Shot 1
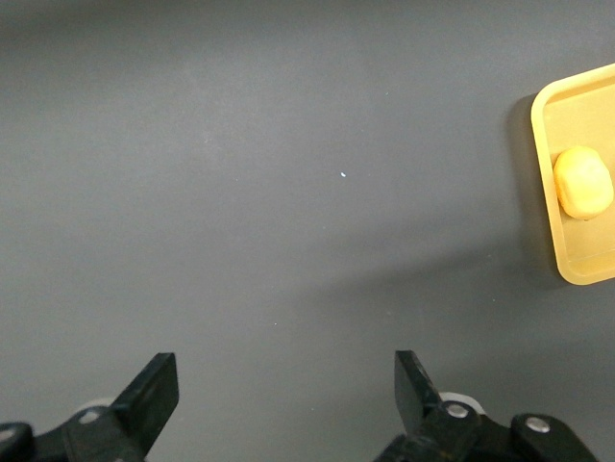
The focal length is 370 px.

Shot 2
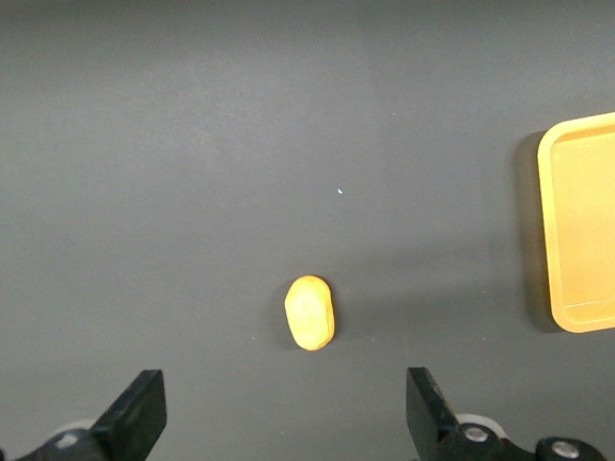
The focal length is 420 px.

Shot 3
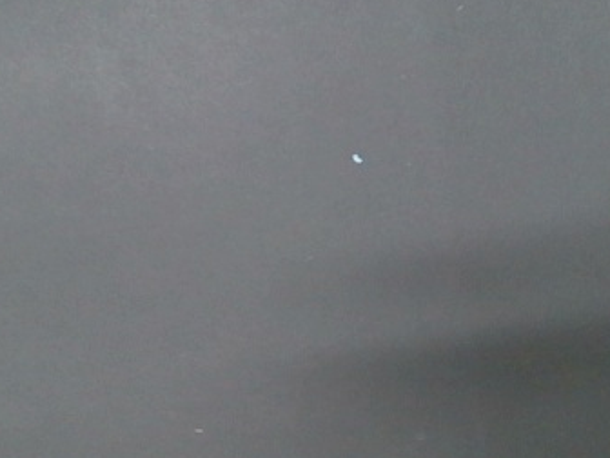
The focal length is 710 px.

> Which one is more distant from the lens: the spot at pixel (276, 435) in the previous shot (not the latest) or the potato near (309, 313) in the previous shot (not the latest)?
the spot at pixel (276, 435) in the previous shot (not the latest)
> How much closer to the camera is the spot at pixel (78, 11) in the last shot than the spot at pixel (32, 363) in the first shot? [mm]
71mm
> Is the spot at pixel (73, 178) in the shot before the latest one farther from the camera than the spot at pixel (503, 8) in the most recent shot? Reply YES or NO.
YES
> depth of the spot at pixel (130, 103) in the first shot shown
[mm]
approximately 472mm
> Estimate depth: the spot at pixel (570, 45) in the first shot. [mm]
approximately 459mm
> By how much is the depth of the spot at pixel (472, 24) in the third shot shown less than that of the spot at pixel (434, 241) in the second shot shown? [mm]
72mm
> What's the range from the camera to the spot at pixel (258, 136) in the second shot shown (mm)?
approximately 516mm
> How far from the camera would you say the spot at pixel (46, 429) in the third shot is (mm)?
approximately 512mm
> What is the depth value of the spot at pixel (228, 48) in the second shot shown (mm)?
approximately 503mm
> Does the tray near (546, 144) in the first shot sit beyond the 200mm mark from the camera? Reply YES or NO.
YES
